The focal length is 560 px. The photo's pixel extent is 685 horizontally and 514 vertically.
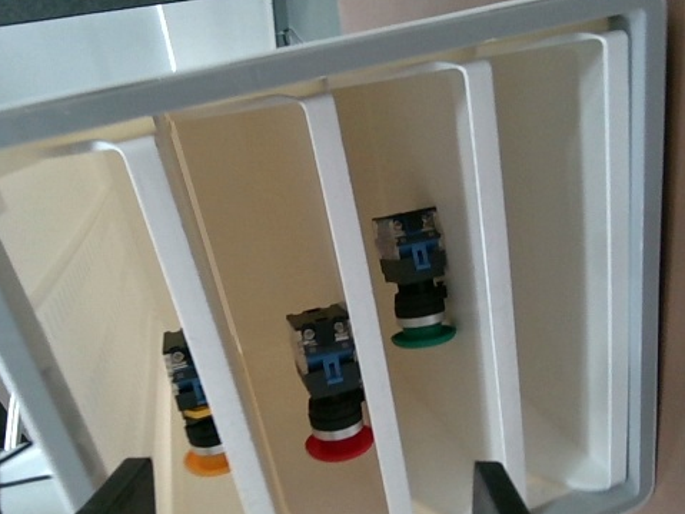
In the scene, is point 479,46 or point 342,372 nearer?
point 479,46

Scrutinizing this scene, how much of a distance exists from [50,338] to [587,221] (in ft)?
0.841

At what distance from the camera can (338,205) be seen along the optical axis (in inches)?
8.72

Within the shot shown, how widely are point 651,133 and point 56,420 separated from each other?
27.8cm

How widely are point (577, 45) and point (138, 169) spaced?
19.9 cm

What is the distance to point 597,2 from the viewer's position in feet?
0.739

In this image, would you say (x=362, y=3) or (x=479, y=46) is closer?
(x=479, y=46)

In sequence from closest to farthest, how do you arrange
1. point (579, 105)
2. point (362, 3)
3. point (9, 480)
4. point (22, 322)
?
point (22, 322) → point (579, 105) → point (9, 480) → point (362, 3)

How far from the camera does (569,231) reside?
0.301 meters

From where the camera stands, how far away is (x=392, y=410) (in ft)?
0.837

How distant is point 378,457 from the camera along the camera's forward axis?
0.874 ft

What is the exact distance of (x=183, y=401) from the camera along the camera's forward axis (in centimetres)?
29.2

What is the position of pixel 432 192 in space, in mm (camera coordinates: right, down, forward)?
(49, -35, 306)

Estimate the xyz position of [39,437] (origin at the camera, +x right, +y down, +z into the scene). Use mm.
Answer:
(-114, 68, 205)

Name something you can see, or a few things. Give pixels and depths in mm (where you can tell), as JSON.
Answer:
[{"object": "orange-capped button", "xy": [202, 414]}, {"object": "green-capped button", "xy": [419, 294], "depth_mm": 318}, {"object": "red-capped button", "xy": [332, 394], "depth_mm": 282}]

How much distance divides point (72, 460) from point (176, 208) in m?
0.110

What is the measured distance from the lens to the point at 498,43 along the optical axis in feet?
0.747

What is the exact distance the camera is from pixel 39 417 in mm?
203
